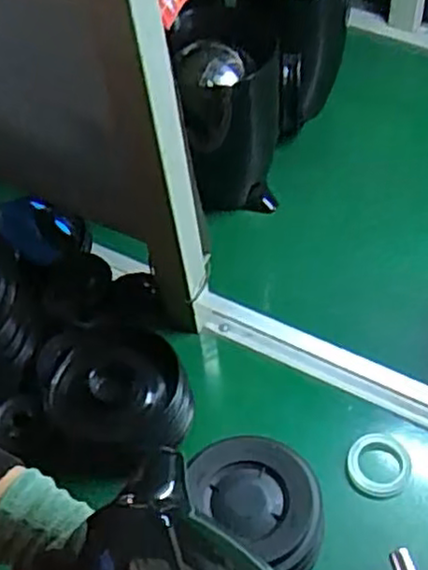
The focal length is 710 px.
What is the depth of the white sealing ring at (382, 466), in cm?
63.7
